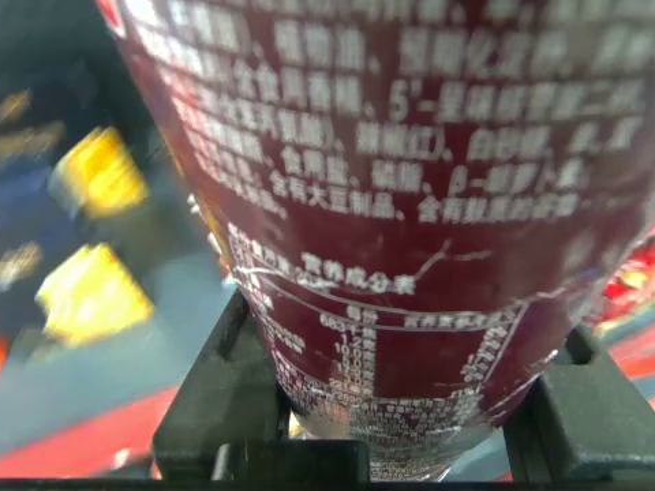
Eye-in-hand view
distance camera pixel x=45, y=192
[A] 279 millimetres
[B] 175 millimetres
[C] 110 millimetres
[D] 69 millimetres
[A] 279 millimetres
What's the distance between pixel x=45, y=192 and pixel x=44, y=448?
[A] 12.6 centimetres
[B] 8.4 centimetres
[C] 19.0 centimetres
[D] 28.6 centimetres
[C] 19.0 centimetres
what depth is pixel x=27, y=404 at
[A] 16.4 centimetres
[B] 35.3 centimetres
[B] 35.3 centimetres
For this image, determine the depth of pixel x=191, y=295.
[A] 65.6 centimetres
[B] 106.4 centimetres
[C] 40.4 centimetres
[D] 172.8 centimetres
[C] 40.4 centimetres
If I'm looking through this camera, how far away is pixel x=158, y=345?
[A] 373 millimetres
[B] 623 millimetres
[A] 373 millimetres
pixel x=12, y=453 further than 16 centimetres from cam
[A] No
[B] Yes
[B] Yes
